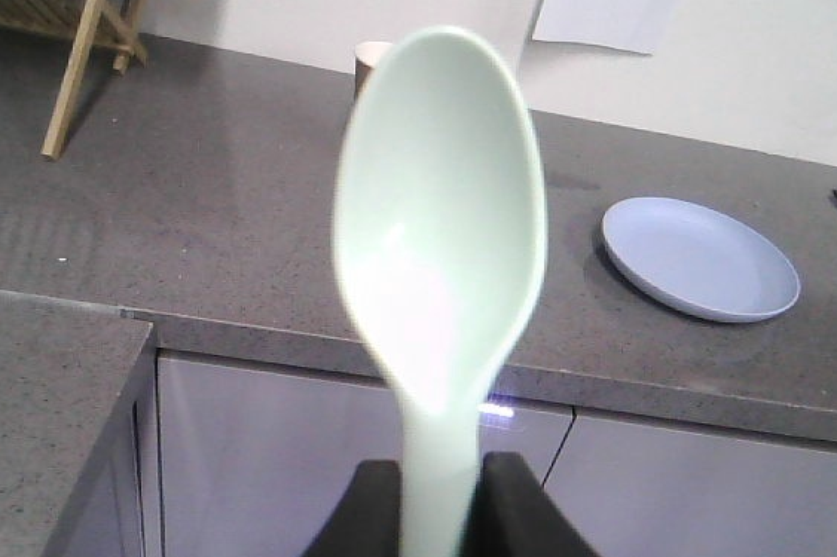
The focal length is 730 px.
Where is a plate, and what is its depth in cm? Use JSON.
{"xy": [687, 256], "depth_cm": 86.1}
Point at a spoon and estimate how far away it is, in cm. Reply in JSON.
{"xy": [440, 223], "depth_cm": 13.6}
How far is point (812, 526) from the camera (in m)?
0.828
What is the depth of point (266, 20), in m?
1.057
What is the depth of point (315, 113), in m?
0.976
